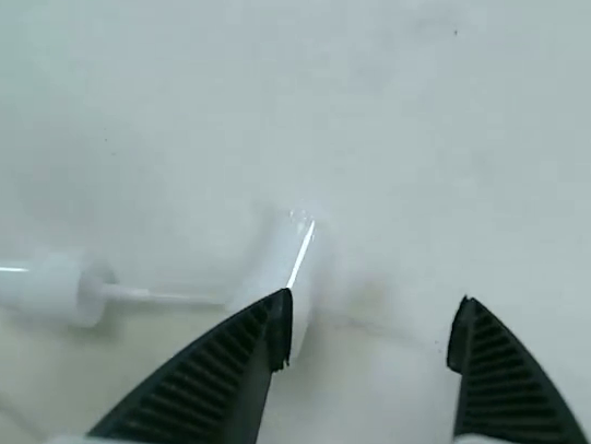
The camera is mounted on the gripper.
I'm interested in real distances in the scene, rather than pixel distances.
From point (x=248, y=329) to point (x=321, y=172) it is 6cm.
Of point (x=515, y=196) and point (x=248, y=329), the one nearer the lens is point (x=248, y=329).
Along the camera's viewing axis, point (x=192, y=261) is 17cm out.
The estimated depth of point (x=290, y=434) from the camera is 16cm.
